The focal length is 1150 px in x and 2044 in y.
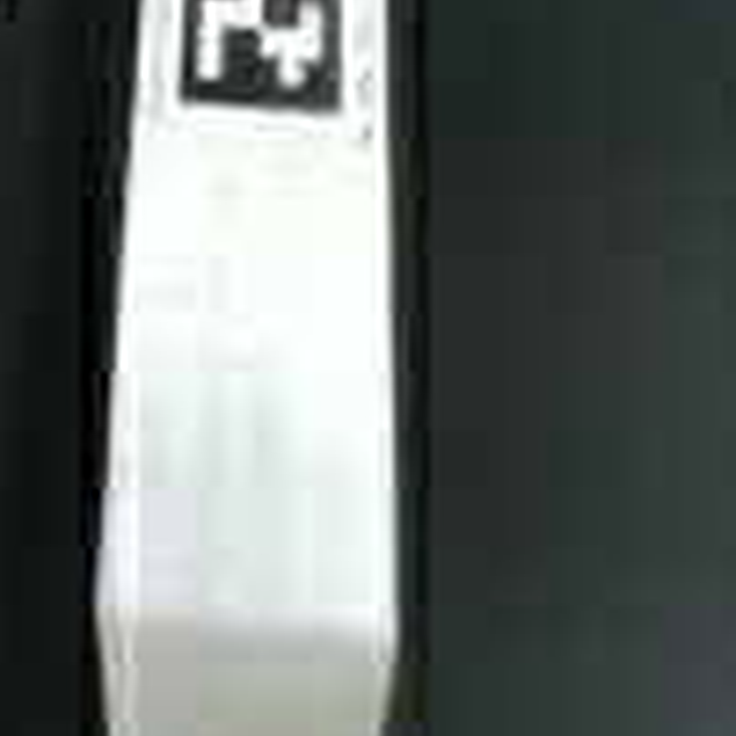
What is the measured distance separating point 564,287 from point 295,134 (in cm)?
5.2

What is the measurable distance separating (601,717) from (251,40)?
0.064 meters

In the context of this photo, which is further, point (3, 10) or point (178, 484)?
point (3, 10)

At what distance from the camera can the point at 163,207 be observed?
0.129m

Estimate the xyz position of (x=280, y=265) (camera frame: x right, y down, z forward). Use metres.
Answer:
(-0.010, -0.006, 0.128)

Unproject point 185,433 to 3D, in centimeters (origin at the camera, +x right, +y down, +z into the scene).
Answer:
(-1.9, 0.4, 12.0)

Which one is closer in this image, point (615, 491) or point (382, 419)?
point (382, 419)

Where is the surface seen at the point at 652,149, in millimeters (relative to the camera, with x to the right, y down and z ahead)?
(42, -19, 181)

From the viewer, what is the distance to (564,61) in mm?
186

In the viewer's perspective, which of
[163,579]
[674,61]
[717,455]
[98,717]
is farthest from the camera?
[674,61]

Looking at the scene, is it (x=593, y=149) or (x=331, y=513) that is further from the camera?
(x=593, y=149)

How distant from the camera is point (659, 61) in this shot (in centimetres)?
18.8

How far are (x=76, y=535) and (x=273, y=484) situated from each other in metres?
0.042

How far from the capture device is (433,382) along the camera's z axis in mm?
163

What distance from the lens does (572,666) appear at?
5.96 inches

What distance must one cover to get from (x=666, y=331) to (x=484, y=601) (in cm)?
3.8

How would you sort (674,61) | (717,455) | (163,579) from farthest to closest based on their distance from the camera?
(674,61)
(717,455)
(163,579)

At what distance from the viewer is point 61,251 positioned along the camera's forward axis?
0.163 meters

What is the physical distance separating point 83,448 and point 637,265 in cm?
8.1

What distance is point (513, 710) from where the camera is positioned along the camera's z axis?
148 mm

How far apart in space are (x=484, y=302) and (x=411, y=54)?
2.8 cm

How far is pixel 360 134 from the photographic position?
0.136m

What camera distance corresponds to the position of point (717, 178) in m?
0.181
